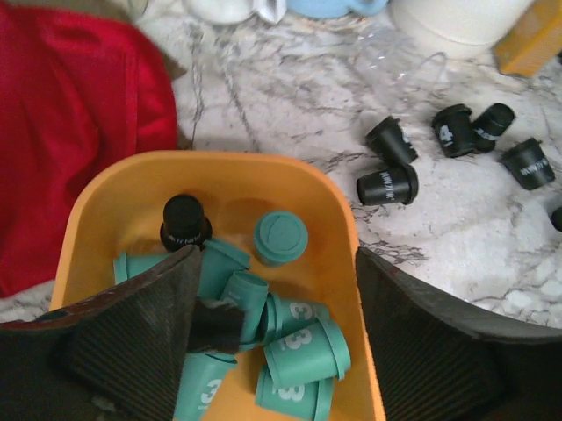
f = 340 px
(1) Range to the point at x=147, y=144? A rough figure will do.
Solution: Around 27 centimetres.
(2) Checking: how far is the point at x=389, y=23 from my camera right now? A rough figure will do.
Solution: Around 39 centimetres.
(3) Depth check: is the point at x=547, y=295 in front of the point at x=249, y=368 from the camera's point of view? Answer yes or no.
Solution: No.
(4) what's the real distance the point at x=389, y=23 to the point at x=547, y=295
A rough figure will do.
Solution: Around 32 centimetres.
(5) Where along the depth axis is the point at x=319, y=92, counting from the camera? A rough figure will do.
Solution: Around 34 centimetres.
